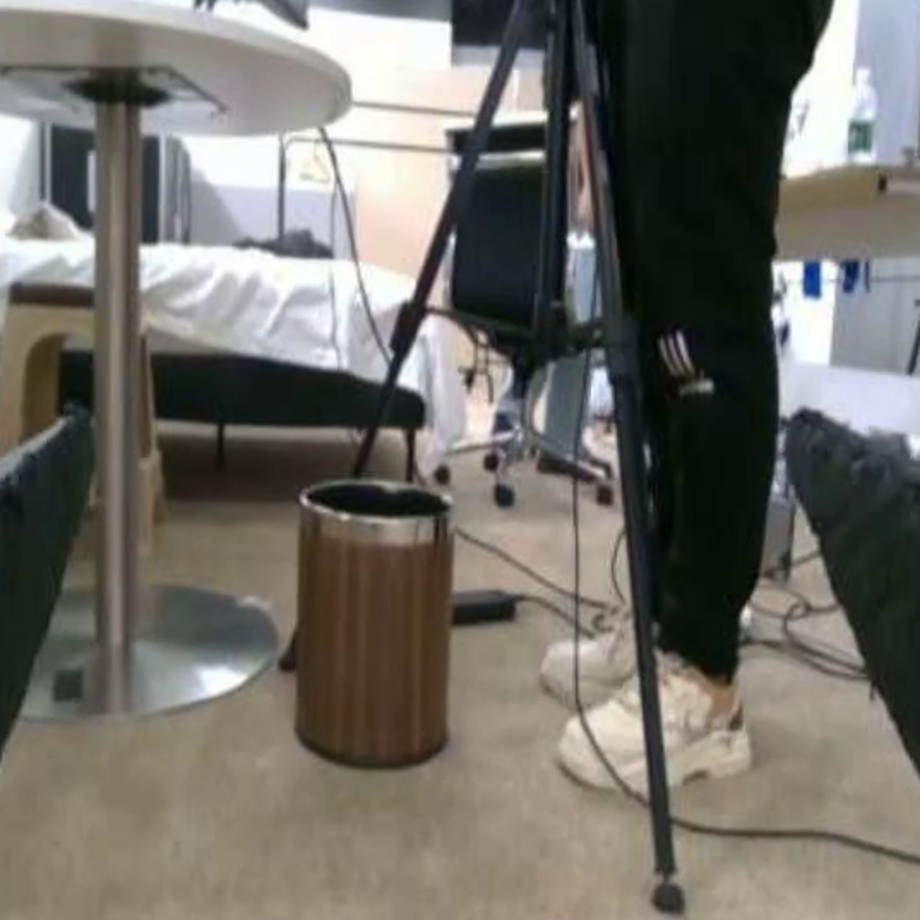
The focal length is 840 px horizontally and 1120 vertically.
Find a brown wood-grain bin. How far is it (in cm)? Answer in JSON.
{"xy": [376, 617], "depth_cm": 106.7}
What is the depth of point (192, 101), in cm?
134.9
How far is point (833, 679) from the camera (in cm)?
148.3
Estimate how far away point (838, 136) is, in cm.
217.1
